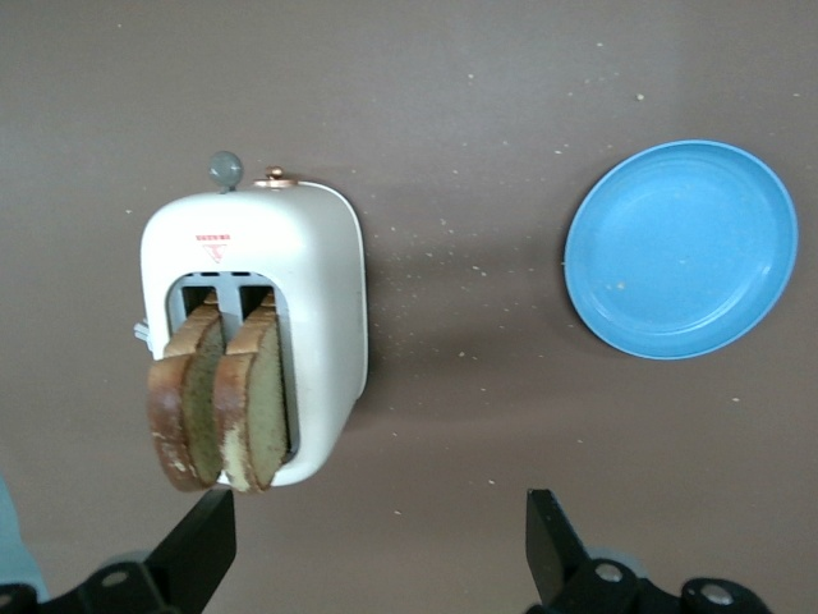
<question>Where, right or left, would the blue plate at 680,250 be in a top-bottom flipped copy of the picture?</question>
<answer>Right.</answer>
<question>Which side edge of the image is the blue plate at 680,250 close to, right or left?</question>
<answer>Right.</answer>
